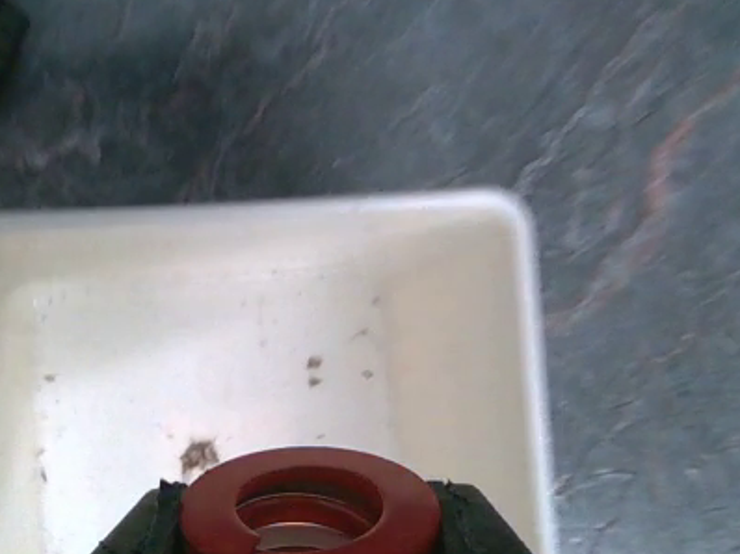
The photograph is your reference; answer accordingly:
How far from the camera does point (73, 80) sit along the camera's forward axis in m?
0.185

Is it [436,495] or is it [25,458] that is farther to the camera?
[25,458]

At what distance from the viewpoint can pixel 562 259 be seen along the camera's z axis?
0.214 m

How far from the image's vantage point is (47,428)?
171 mm

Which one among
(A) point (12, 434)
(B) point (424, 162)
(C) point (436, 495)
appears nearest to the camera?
(C) point (436, 495)

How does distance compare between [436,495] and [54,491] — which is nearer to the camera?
[436,495]

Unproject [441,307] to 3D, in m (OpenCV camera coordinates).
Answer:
(0.016, 0.007, 0.170)

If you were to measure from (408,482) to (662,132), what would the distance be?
6.83 inches

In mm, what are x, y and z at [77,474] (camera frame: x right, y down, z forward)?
(-72, 49, 173)

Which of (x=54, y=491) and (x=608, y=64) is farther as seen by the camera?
(x=608, y=64)

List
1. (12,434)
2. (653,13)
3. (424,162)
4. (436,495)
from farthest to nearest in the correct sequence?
(653,13)
(424,162)
(12,434)
(436,495)

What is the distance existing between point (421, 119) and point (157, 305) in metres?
0.089

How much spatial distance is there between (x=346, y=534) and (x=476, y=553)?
0.077ft

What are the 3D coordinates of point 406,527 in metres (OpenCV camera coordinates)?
(0.004, 0.028, 0.081)

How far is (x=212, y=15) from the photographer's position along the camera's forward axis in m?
0.195

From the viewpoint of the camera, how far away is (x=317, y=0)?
0.203 metres

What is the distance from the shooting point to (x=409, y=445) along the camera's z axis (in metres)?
0.190

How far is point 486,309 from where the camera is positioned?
5.88 inches

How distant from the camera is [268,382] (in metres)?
0.186

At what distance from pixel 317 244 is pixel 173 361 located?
0.048 meters

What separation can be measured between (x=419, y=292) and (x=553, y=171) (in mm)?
63

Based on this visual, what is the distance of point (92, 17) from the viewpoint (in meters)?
0.187
